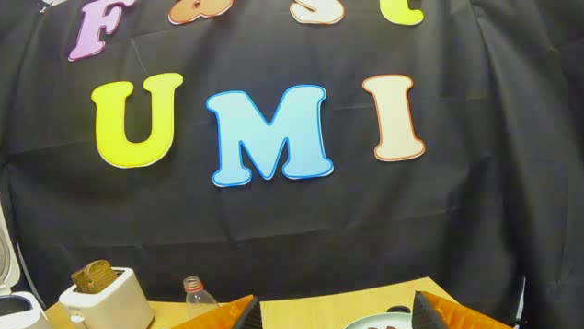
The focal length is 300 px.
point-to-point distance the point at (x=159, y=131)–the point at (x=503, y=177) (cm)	112
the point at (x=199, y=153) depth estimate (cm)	91
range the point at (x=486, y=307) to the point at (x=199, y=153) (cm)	109
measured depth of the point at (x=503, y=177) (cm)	77
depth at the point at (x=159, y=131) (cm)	90
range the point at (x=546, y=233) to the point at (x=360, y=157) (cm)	64
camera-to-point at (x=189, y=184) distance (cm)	90
